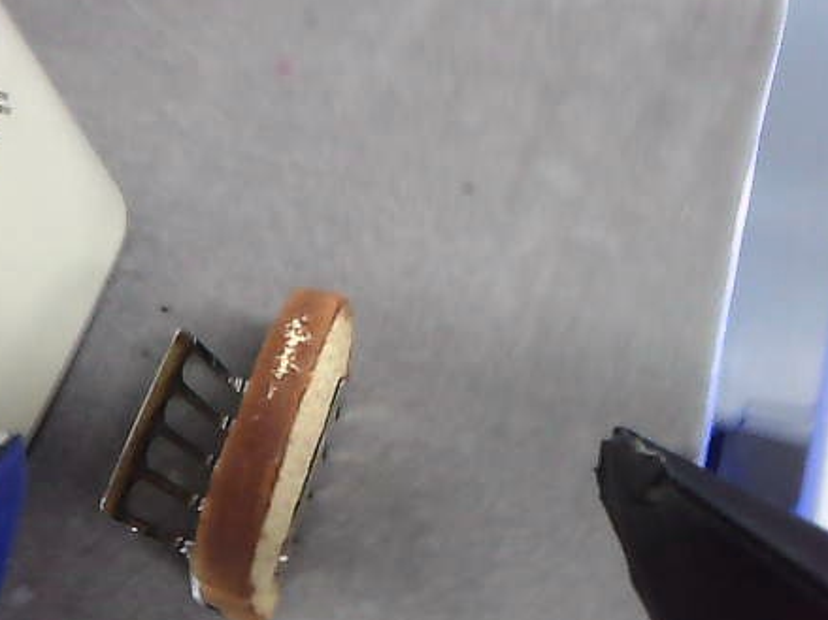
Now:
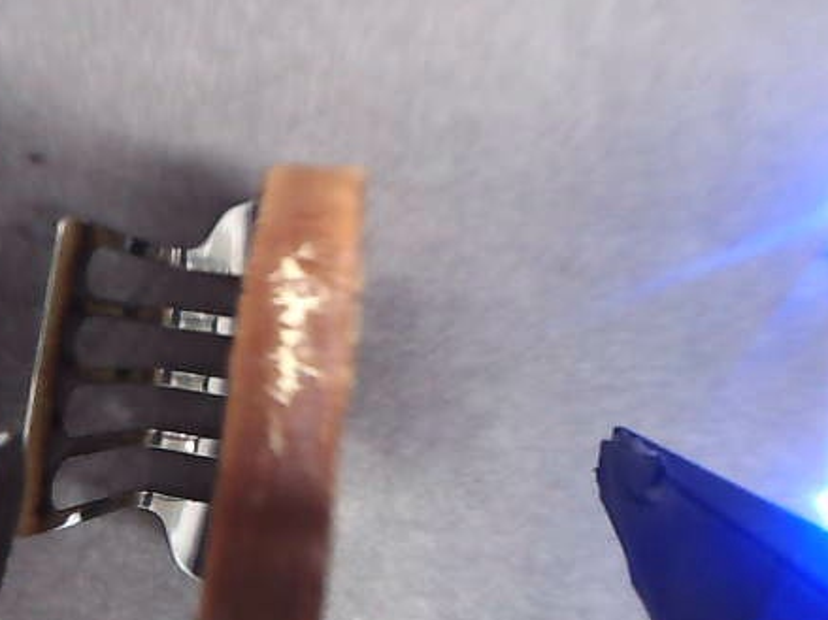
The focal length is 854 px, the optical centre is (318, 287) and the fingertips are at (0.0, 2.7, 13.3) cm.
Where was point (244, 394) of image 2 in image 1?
[258, 372]
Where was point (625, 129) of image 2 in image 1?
[548, 352]
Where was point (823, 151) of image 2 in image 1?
[679, 390]
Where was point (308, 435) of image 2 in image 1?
[286, 393]
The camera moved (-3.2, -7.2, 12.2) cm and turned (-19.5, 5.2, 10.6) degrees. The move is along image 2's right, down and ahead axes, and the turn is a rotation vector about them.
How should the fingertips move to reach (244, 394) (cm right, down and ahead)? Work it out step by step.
In image 1: (258, 372)
Lens distortion: small
Corrected for the turn = (258, 372) rotated by (19.5, -5.2, -10.6) degrees = (167, 95)
Shift in y = 95 − 394 = -299 px
Pixels from centre = 95 − 287 = -192 px
Depth = (focal length × move down − pixels from centre × move ahead) ÷ shift = (854 × (-7.2) − (-192) × 12.2) ÷ (-299) = (-6148.8 − (-2342.4)) ÷ (-299) = -3806.4 ÷ (-299) = 12.7 cm
Right of the camera = (x − centre x) × depth ÷ focal length = (244 − 318) × 12.7 ÷ 854 = -1.1 cm
Down from the camera = (y − centre y) × depth ÷ focal length = (394 − 287) × 12.7 ÷ 854 = 1.6 cm
Offset = (right, down, depth) − fingertips = (-1.1, 1.6, 12.7) − (0.0, 2.7, 13.3) = (-1.1, -1.1, -0.6) cm
Between the fingers? maybe
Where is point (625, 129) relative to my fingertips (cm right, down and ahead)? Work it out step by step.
In image 1: (548, 352)
Lens distortion: small
Corrected for the turn = (548, 352) rotated by (19.5, -5.2, -10.6) degrees = (455, 21)
Shift in x = 455 − 625 = -170 px
Pixels from centre = 455 − 318 = 137 px
Depth = (focal length × move right − pixels from centre × move ahead) ÷ shift = (854 × (-3.2) − 137 × 12.2) ÷ (-170) = (-2732.8 − 1671.4) ÷ (-170) = -4404.2 ÷ (-170) = 25.9 cm
Right of the camera = (x − centre x) × depth ÷ focal length = (625 − 318) × 25.9 ÷ 854 = 9.3 cm
Down from the camera = (y − centre y) × depth ÷ focal length = (129 − 287) × 25.9 ÷ 854 = -4.8 cm
Offset = (right, down, depth) − fingertips = (9.3, -4.8, 25.9) − (0.0, 2.7, 13.3) = (9.3, -7.5, 12.6) cm
Between the fingers? no
